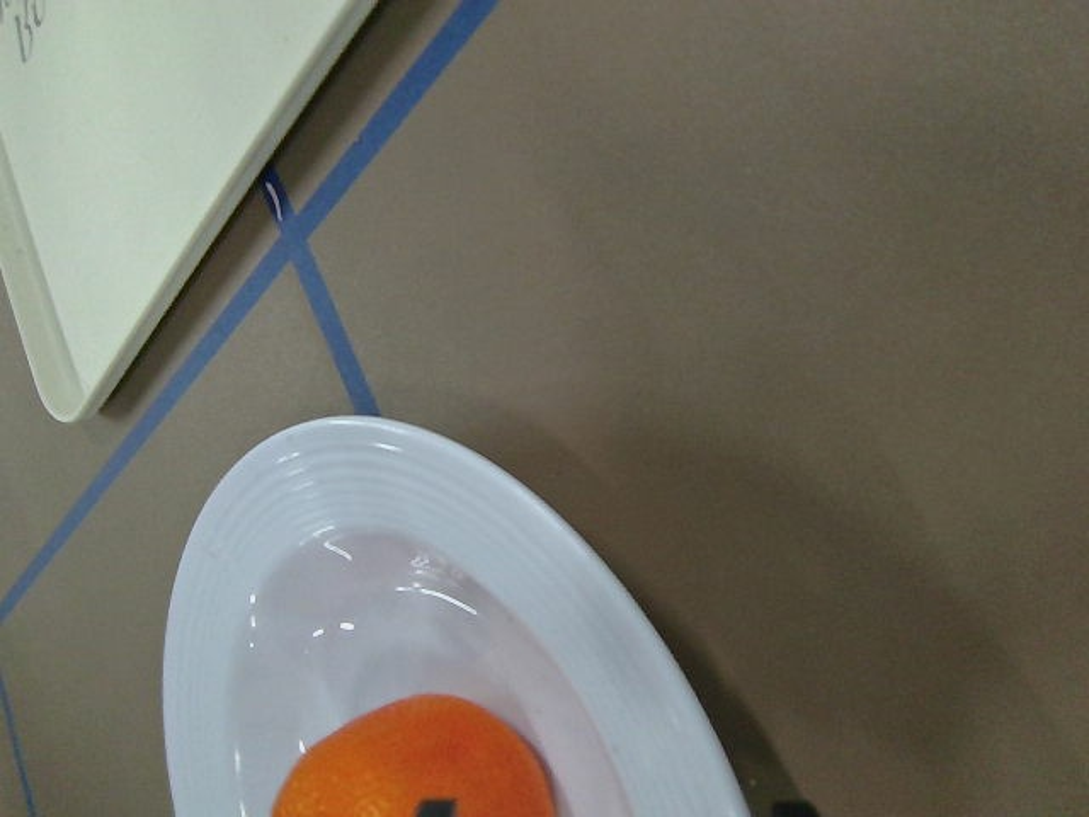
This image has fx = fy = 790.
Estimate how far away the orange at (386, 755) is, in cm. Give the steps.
Real size ~ 5.6 cm
Edge pixels: (303, 755), (538, 755)
Size in pixels = 538 - 303 = 235 px
Depth = focal length * real size / size in pixels = 790 * 5.6 / 235 = 18.8 cm
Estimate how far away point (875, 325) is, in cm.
15.4
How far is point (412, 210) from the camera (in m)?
0.229
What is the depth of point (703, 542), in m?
0.180
